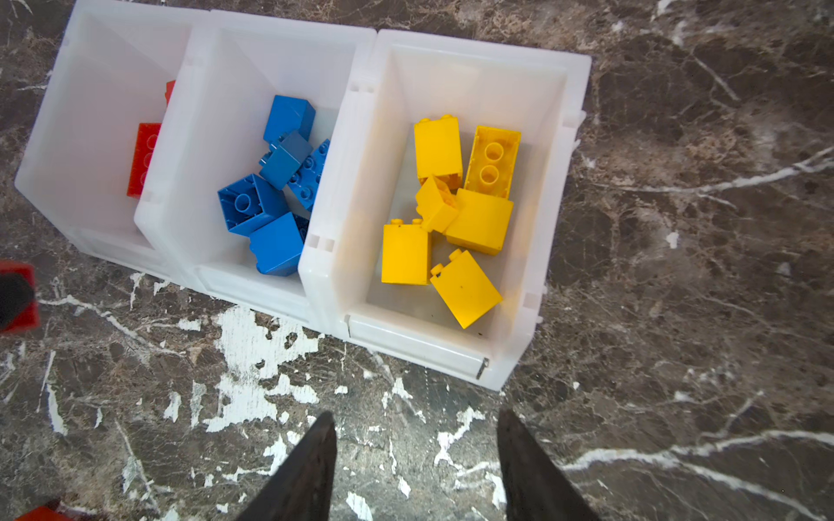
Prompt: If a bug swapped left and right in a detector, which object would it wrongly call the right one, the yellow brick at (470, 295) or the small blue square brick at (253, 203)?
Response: the small blue square brick

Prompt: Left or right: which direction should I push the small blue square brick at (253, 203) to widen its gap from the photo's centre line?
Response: left

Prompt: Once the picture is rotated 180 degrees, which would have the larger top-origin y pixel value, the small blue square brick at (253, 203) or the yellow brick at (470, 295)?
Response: the small blue square brick

